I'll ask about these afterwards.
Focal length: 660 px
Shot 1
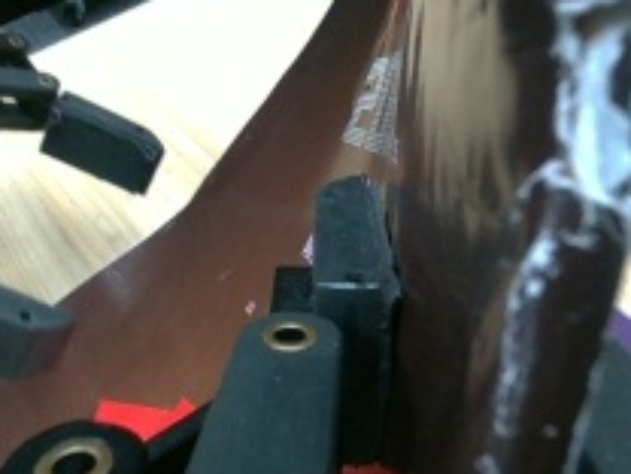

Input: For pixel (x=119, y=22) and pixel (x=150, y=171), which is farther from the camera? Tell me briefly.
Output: Farther: pixel (x=119, y=22)
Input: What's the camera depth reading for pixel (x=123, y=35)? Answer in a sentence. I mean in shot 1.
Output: It's 39.5 centimetres away.
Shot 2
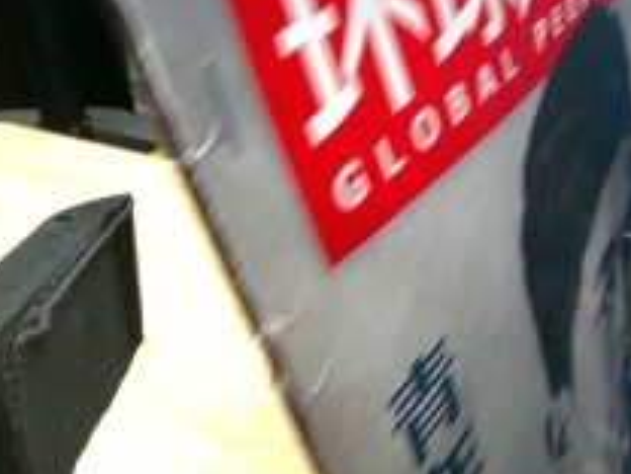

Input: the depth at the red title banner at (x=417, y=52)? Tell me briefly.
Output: Roughly 10.7 centimetres from the viewpoint.
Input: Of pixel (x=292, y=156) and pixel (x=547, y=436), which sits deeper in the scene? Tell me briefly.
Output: Farther: pixel (x=547, y=436)
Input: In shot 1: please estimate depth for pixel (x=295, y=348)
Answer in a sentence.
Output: Pixel (x=295, y=348) sits about 7.2 centimetres away.
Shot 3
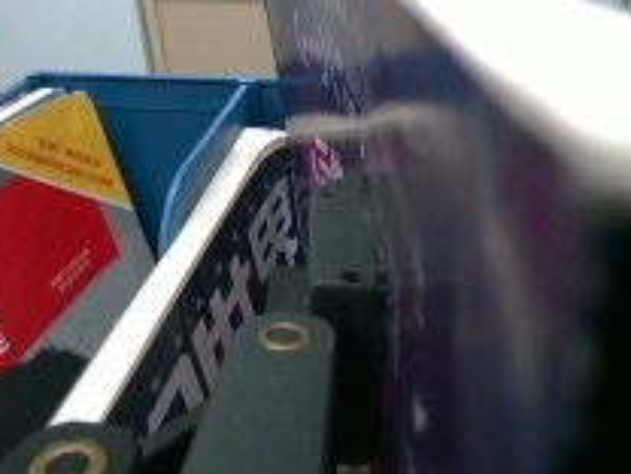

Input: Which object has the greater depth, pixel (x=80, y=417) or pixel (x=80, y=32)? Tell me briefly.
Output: Probably pixel (x=80, y=32).
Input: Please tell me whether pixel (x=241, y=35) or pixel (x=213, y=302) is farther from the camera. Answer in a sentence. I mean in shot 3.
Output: The more distant is pixel (x=241, y=35).
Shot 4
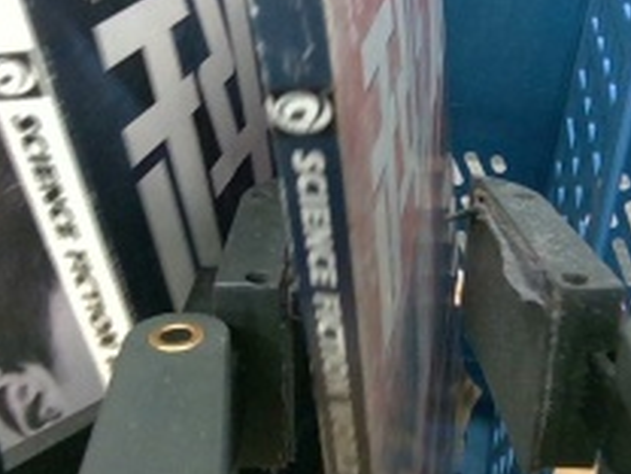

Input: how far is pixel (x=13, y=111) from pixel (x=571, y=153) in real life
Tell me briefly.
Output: Straight line: 18.7 centimetres.
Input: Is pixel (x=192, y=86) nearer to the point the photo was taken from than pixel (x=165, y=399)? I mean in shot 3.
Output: no
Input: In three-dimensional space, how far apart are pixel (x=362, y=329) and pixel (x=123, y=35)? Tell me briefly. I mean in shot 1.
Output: Looks like 36.3 centimetres.
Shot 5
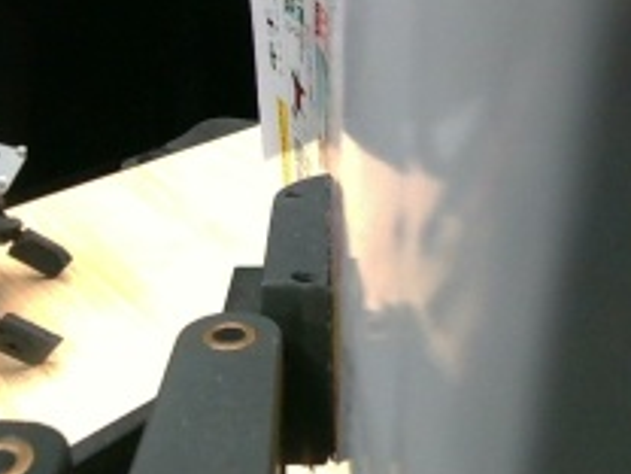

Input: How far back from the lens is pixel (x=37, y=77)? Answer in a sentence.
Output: That's 149.0 centimetres.
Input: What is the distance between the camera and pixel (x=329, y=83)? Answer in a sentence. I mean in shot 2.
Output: Pixel (x=329, y=83) sits about 9.5 centimetres away.
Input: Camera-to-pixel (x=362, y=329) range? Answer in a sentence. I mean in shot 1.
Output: The depth is 8.0 centimetres.
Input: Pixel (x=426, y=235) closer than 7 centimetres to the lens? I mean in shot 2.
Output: no
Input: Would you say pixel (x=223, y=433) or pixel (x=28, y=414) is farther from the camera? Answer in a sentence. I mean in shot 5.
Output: Pixel (x=28, y=414) is farther.
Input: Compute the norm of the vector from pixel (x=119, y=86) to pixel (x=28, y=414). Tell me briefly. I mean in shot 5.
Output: roughly 139.8 centimetres
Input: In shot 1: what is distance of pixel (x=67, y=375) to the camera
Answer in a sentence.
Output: That's 24.6 centimetres.
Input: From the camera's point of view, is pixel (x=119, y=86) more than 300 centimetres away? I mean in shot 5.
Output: no
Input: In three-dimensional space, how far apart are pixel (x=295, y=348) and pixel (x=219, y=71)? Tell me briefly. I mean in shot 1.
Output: Roughly 30.9 centimetres.
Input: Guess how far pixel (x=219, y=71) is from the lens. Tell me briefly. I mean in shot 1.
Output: Approximately 35.9 centimetres.
